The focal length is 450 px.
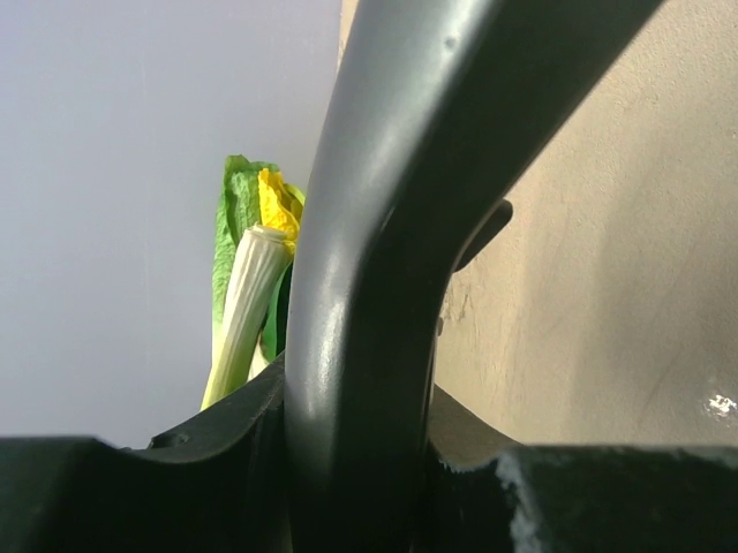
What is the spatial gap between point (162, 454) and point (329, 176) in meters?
0.046

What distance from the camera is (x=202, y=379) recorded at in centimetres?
62.0

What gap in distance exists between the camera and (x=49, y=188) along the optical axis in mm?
505

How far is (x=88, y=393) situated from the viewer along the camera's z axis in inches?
22.40

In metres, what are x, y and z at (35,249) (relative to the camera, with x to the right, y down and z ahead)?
(-0.394, -0.036, 0.513)

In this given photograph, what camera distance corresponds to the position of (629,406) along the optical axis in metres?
0.184

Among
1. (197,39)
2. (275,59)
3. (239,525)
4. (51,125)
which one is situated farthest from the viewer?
(275,59)

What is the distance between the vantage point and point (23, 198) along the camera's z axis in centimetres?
49.9

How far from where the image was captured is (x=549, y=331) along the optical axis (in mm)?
228

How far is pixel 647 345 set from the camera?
0.578ft

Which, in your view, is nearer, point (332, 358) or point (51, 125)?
point (332, 358)

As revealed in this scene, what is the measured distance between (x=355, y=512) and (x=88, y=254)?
22.69 inches

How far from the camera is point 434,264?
6.6cm

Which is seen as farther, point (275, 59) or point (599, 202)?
point (275, 59)

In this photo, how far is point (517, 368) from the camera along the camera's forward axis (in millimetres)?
251

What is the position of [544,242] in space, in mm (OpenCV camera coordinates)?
(87, -19, 231)

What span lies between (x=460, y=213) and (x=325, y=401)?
0.118ft

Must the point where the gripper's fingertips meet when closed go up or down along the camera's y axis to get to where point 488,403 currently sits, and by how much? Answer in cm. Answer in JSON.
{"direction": "down", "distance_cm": 5.2}

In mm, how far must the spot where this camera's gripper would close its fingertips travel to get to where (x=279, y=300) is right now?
227

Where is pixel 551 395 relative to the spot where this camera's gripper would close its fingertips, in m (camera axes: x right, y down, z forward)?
(0.096, 0.034, 0.077)

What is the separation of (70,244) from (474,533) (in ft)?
2.011

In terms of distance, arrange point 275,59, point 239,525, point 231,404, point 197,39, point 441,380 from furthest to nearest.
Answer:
point 275,59
point 197,39
point 441,380
point 231,404
point 239,525

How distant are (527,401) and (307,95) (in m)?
0.497

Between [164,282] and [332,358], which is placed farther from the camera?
[164,282]

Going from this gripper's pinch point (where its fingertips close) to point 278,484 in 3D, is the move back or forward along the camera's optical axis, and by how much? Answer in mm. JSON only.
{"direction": "back", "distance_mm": 62}

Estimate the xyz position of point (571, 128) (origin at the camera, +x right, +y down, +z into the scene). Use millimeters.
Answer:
(94, -73, 214)

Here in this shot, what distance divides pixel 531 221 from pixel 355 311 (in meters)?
0.198
